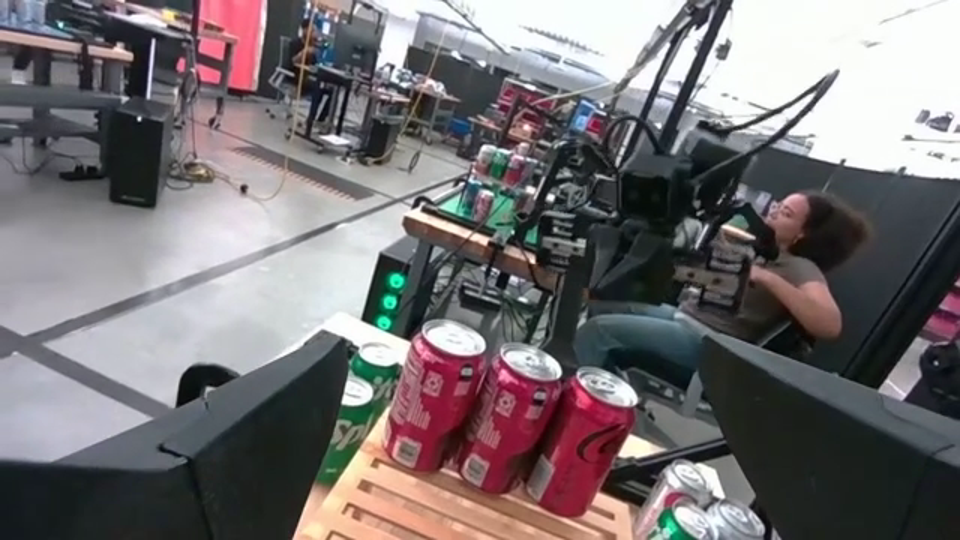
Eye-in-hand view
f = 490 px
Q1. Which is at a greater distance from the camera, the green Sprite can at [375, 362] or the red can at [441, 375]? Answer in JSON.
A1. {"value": "green Sprite can"}

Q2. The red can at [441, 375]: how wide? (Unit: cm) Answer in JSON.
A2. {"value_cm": 6.3}

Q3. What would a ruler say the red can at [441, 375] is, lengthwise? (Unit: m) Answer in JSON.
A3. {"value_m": 0.130}

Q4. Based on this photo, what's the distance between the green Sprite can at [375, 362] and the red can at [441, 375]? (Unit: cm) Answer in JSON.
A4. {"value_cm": 26.7}

